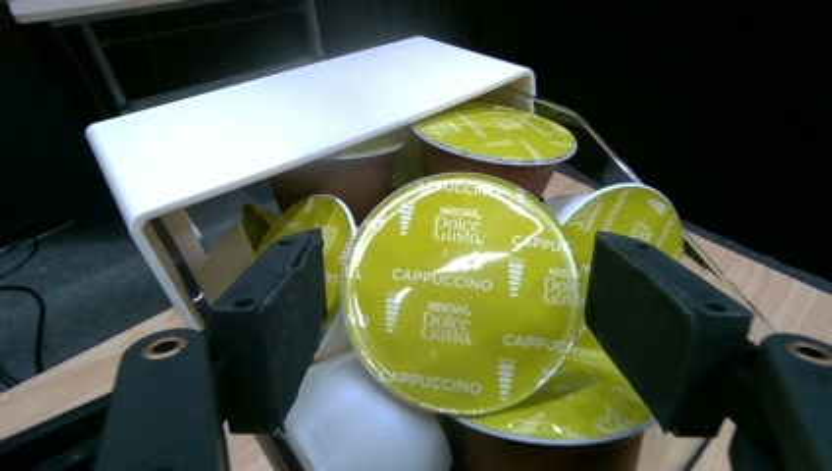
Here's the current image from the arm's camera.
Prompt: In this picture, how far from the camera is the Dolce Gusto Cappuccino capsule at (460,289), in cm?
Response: The depth is 8.2 cm.

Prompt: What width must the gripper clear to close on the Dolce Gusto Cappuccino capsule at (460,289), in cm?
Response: My estimate is 4.6 cm.

